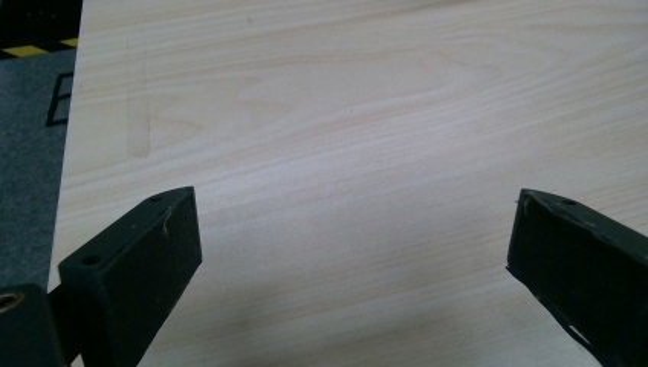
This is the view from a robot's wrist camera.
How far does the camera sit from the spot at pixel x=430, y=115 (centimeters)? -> 15.0 cm.
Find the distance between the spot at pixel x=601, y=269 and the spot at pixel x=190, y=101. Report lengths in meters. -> 0.158 m.
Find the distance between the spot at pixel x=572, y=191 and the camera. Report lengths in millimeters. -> 132 mm.
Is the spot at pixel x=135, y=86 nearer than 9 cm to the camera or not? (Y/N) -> N.
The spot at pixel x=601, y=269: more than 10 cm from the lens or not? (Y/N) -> N.
